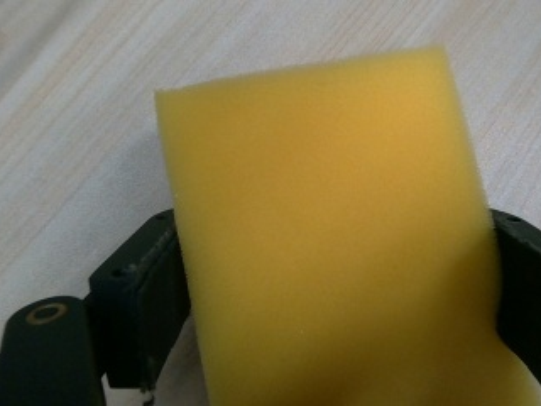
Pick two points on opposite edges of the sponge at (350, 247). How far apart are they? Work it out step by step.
True size ≈ 6.8 cm
Opposite edges: (188, 277), (490, 222)
Apparent size = √((490 - 188)² + (277 - 222)²) = 307 px
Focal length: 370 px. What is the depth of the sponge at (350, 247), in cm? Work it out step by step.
Depth = focal length · true size / apparent size = 370 · 6.8 / 307 = 8.2 cm
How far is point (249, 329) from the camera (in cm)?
7.4
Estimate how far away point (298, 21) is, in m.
0.116
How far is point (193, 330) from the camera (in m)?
0.087
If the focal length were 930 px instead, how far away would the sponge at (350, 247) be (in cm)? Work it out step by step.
Depth = focal length · true size / apparent size = 930 · 6.8 / 307 = 20.6 cm
